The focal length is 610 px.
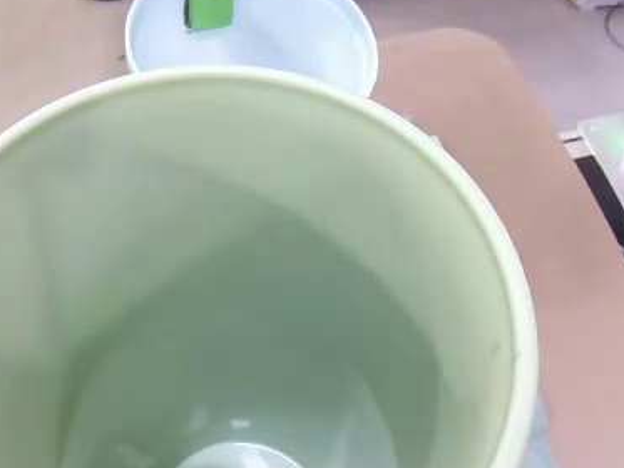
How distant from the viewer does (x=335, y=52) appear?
292mm

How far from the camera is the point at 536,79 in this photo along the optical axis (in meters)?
1.761

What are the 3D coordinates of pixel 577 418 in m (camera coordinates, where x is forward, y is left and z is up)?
(0.391, -0.191, -0.127)

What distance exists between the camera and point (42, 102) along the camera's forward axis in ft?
6.358

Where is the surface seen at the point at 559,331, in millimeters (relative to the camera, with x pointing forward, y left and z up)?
(427, -187, -70)

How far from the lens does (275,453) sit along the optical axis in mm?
182

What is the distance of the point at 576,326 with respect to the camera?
42.7 centimetres

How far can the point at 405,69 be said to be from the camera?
1.908 feet

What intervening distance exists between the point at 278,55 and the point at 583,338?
301 millimetres

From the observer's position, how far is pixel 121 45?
2046 mm

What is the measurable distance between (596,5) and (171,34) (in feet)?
6.900

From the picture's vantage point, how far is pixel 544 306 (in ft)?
1.440

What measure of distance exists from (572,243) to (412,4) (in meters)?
1.722

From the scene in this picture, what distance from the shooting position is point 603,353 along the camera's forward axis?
1.360 ft

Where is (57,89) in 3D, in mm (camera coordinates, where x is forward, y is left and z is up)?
(1961, 879, 520)
